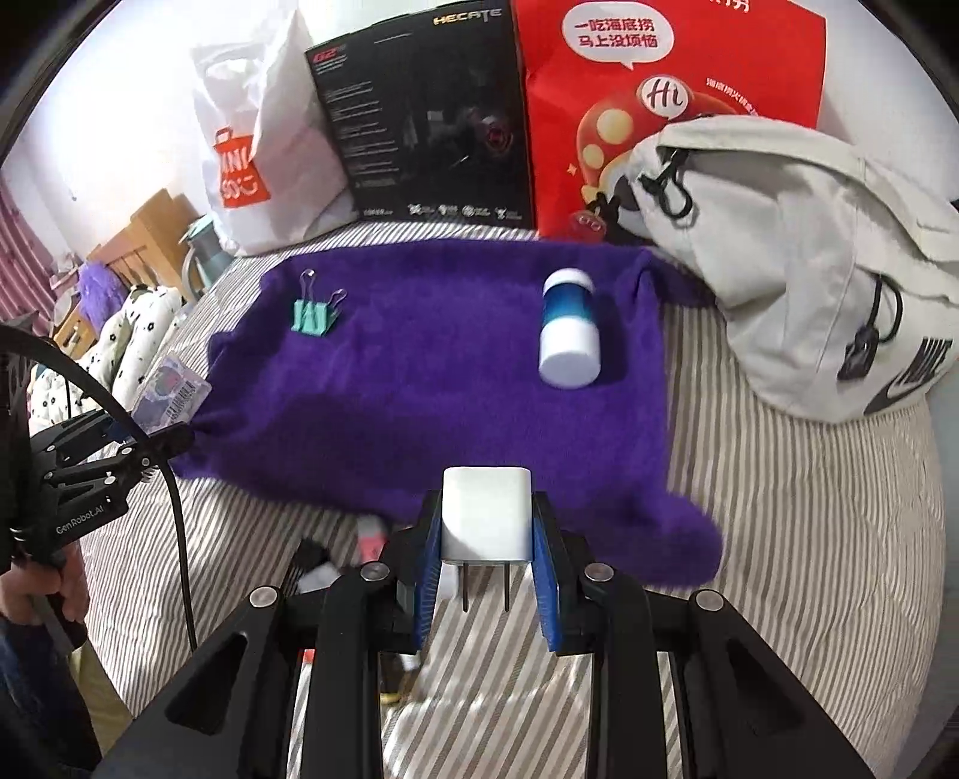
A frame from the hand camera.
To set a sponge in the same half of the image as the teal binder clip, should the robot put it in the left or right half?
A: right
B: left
B
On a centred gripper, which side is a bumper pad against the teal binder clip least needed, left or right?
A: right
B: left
A
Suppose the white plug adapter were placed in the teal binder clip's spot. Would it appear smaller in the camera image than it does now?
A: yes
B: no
A
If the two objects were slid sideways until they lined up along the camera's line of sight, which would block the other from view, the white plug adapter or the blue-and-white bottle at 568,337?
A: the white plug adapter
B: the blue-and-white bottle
A
